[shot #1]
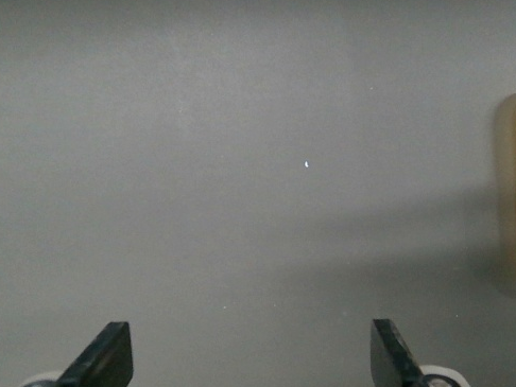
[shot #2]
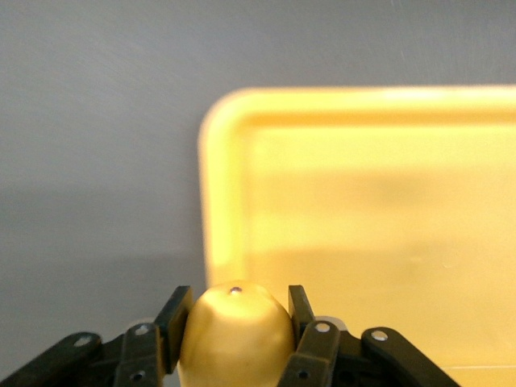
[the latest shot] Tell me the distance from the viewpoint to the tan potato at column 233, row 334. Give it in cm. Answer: 14.0
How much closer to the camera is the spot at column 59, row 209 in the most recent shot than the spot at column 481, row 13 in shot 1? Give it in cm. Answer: 22.5
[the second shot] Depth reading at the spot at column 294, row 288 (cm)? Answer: 15.4
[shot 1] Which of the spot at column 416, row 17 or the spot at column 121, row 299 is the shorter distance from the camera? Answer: spot at column 416, row 17
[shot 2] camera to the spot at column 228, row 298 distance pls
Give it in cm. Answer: 15.5
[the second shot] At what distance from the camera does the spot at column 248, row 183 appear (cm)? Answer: 24.0
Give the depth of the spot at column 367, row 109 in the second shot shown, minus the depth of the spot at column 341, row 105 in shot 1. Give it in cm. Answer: -28.9
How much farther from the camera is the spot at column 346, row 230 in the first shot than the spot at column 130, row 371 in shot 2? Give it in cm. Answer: 43.8
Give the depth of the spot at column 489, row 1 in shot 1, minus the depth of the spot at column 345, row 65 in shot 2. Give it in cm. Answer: 24.4
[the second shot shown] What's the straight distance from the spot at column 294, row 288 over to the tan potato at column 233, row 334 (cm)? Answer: 3.5
